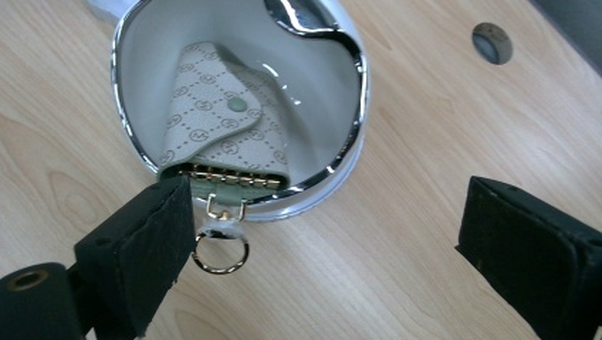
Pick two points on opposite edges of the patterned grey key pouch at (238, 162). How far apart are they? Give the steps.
True size: about 5.8 cm
Opposite edges: (163, 150), (287, 170)
Size in pixels = sqrt((287 - 163)^2 + (170 - 150)^2) = 126 px
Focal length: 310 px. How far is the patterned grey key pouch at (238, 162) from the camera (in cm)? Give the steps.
Distance from the camera = focal length * true size / size in pixels = 310 * 5.8 / 126 = 14.3 cm
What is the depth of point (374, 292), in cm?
23.4
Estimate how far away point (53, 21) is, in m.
0.23
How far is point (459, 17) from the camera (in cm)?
31.8
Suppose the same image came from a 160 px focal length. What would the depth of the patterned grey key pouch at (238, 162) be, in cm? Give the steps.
Distance from the camera = focal length * true size / size in pixels = 160 * 5.8 / 126 = 7.4 cm
